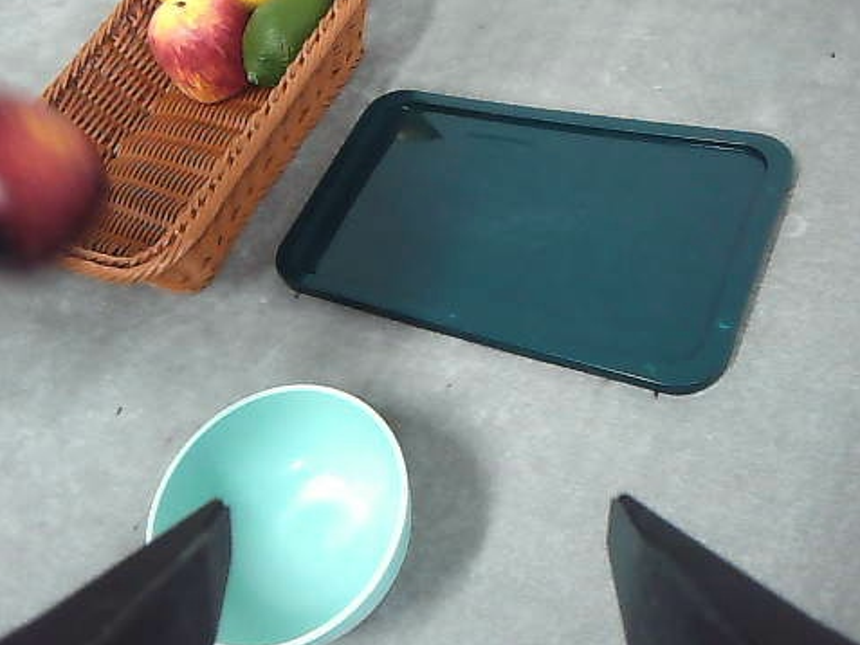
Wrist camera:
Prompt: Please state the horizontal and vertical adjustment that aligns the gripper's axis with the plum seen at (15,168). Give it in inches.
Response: 4.8 inches to the left / 1.1 inches up

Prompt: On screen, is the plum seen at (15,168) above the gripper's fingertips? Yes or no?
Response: yes

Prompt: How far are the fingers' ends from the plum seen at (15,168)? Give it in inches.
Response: about 7.5 inches

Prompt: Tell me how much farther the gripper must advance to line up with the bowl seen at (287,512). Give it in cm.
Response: about 24.2 centimetres

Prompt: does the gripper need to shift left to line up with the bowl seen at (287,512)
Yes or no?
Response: yes

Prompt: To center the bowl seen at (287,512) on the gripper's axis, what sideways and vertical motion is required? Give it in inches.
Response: 2.6 inches to the left / 6.3 inches down

